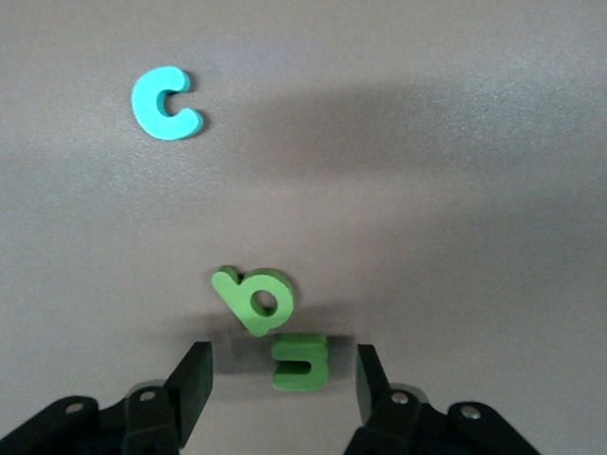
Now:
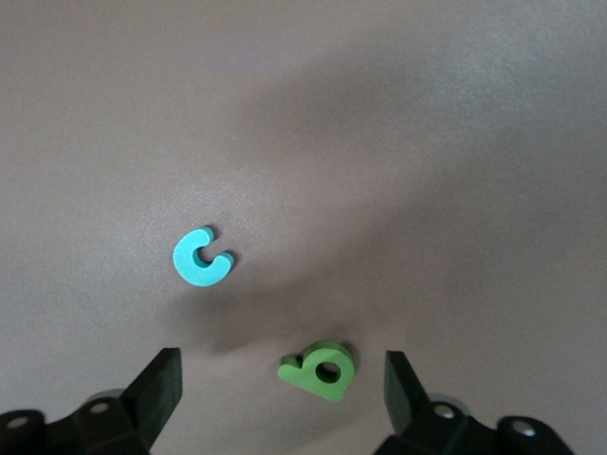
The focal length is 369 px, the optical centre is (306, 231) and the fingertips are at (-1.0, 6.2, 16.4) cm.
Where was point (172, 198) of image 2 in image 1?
[157, 18]
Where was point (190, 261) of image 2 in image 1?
[151, 102]
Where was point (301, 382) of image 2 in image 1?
[231, 300]
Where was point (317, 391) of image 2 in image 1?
[244, 316]
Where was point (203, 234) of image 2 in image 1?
[178, 76]
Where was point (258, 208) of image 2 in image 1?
[252, 74]
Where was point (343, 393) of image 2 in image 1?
[269, 330]
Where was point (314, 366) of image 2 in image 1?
[252, 290]
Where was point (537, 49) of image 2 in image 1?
out of view
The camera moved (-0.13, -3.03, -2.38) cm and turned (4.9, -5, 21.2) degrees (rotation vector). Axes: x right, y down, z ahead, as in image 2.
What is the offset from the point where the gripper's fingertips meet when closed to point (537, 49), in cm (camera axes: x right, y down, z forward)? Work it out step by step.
In image 1: out of view, so can't triangulate
Estimated depth: about 15.3 cm
Right of the camera = (x - centre x) * depth / focal length = (537 - 306) * 15.3 / 369 = 9.6 cm
Down from the camera = (y - centre y) * depth / focal length = (49 - 231) * 15.3 / 369 = -7.5 cm
Offset = (right, down, depth) - fingertips = (9.6, -7.5, 15.3) - (-1.0, 6.2, 16.4) = (10.6, -13.7, -1.1) cm
Between the fingers? no
